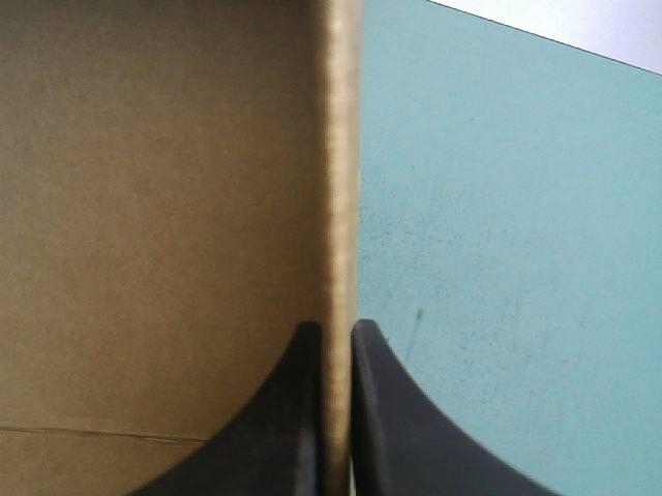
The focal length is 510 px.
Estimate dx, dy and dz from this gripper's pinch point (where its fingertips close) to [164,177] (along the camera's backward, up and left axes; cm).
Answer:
(-4.6, 4.8, 5.5)

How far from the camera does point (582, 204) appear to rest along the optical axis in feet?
1.682

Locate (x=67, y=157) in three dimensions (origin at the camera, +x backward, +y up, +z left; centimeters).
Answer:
(-17.0, 2.2, 8.6)

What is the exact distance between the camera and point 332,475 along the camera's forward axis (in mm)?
93

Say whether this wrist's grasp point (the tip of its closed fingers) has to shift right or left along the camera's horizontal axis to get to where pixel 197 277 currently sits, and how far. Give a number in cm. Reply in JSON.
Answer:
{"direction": "left", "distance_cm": 4.7}

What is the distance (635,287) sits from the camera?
487mm

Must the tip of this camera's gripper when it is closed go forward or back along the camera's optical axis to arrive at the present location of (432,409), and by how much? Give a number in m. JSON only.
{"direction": "back", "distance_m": 0.040}

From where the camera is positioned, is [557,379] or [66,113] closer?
[66,113]

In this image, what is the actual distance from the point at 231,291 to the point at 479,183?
383mm

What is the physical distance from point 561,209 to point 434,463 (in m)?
0.493

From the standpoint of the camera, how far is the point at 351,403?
0.303 ft

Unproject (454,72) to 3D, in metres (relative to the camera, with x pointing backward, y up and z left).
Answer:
(-0.550, 0.162, -0.134)

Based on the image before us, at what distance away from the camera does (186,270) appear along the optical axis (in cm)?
17.5

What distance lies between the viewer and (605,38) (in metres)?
0.592

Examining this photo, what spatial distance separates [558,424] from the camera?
43.1cm

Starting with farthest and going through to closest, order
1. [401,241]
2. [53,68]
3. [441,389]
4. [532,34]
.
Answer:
[532,34] > [401,241] > [441,389] > [53,68]

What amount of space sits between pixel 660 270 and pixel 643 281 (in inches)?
0.92

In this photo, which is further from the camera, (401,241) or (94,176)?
(401,241)

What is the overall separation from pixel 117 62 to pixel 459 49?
0.474 meters

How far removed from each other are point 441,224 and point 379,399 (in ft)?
1.352

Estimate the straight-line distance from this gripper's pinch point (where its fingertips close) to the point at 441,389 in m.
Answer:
0.336

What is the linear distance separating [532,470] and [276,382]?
0.405 m

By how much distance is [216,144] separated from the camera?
16.4cm

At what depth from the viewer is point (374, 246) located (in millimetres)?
466

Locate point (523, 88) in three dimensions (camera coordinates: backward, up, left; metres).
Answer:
(-0.556, 0.147, -0.210)

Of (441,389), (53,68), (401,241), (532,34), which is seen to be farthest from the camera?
(532,34)
